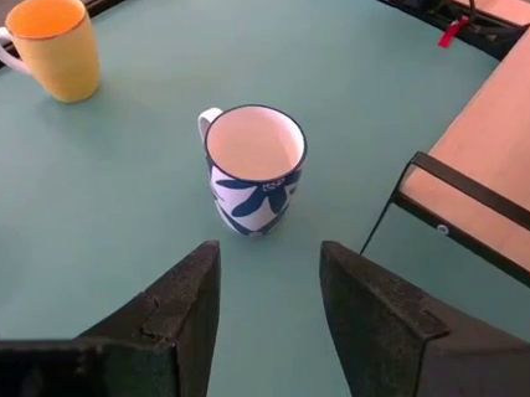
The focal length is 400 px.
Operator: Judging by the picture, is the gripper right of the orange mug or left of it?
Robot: right
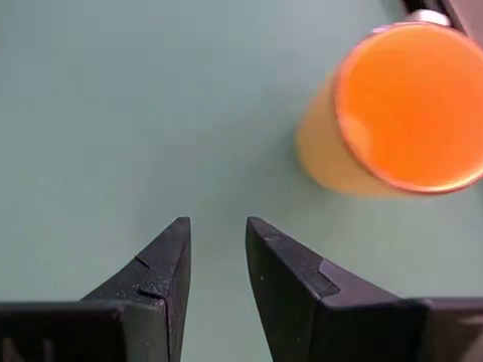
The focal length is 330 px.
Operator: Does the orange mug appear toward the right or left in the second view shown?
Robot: right
